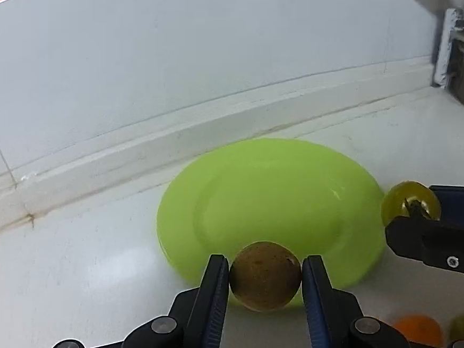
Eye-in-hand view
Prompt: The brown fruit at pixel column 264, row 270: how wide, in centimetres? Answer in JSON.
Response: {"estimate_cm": 2.5}

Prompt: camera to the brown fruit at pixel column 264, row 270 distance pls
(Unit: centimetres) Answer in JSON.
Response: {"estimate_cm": 11.1}

